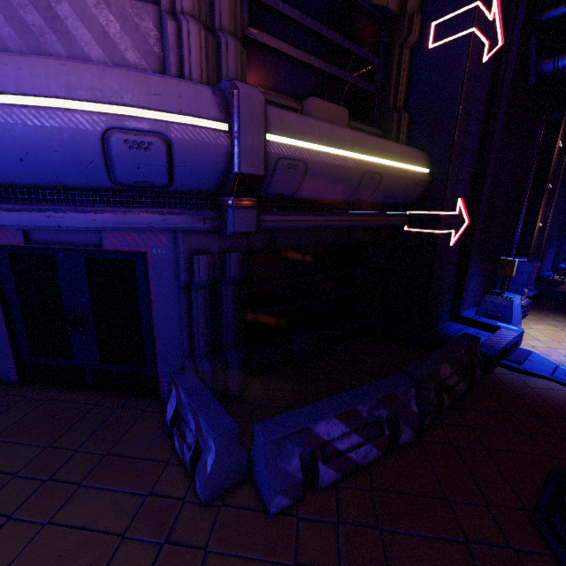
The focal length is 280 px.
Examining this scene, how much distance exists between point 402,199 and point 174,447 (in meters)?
6.35

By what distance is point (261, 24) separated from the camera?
4543mm

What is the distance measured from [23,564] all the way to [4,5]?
577cm

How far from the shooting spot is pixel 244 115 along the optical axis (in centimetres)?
328

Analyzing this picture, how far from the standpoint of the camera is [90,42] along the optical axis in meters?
3.35

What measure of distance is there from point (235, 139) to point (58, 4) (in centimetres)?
247

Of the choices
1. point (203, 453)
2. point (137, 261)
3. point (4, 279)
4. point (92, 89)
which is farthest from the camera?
point (4, 279)

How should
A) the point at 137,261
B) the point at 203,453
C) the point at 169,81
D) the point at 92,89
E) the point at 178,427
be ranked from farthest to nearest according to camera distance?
1. the point at 137,261
2. the point at 178,427
3. the point at 203,453
4. the point at 169,81
5. the point at 92,89

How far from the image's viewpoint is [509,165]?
30.8 feet

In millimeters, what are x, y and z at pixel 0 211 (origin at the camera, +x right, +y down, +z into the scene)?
(-3118, -786, 3123)

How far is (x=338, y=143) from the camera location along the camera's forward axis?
4.49 metres

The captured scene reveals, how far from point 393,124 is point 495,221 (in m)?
6.03

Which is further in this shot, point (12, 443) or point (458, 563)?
point (12, 443)

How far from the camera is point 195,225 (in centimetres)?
368

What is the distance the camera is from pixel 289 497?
3.23 m

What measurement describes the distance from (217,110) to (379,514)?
194 inches

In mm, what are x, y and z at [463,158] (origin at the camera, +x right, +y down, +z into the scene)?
(4364, -2998, 6828)

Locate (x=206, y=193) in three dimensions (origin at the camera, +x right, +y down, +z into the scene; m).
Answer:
(-1.00, -1.18, 3.71)

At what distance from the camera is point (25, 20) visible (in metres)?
3.19

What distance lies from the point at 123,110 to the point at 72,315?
3.61m

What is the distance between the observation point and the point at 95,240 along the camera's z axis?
4.42 meters

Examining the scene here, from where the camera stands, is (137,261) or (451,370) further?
(451,370)

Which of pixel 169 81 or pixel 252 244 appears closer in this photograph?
pixel 169 81
